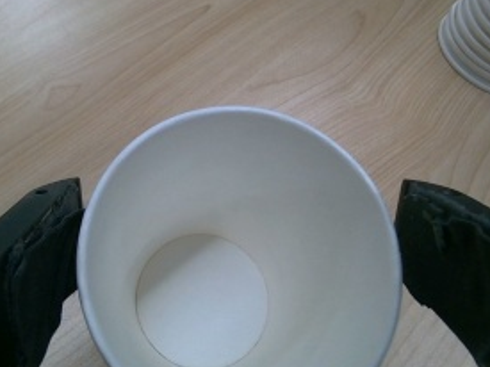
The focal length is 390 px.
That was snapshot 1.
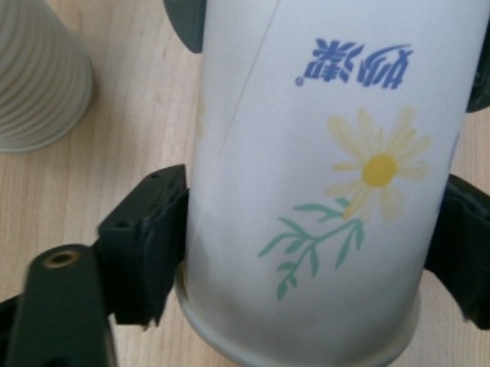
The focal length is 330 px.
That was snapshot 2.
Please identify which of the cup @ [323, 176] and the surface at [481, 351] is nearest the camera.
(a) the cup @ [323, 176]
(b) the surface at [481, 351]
a

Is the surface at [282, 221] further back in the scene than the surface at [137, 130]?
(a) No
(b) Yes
a

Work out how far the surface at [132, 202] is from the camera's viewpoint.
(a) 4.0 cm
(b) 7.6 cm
b

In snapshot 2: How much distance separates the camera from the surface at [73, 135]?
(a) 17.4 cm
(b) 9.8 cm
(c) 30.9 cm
a

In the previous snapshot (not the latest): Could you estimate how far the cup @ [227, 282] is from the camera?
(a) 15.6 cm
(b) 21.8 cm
a

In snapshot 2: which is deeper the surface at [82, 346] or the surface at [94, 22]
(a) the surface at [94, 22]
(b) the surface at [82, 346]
a

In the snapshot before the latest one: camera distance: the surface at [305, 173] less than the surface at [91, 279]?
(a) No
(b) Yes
a

